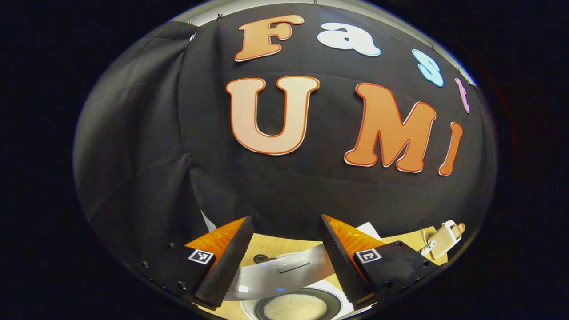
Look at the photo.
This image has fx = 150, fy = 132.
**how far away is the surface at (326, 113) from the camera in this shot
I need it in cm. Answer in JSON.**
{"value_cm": 40.1}

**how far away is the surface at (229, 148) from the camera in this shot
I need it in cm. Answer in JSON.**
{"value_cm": 56.9}

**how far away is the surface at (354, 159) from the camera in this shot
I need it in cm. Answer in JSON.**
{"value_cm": 42.9}

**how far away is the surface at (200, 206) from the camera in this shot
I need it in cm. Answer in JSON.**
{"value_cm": 68.9}

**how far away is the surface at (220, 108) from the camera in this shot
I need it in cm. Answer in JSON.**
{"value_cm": 50.8}

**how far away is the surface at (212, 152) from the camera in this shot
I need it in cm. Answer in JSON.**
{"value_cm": 58.7}

